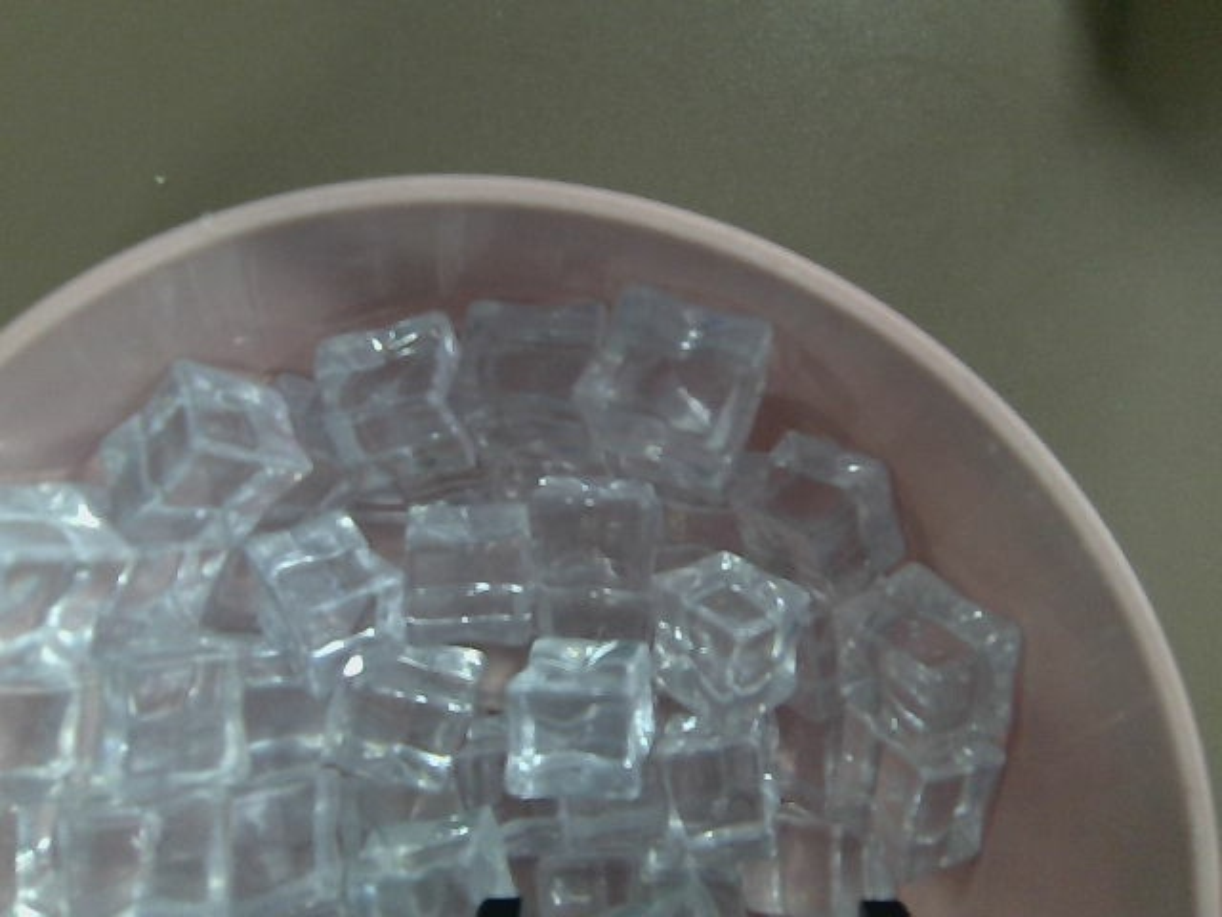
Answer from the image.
Question: Planning a pinch grasp on the ice at (579, 711): how wide is it?
Answer: 1.0 in

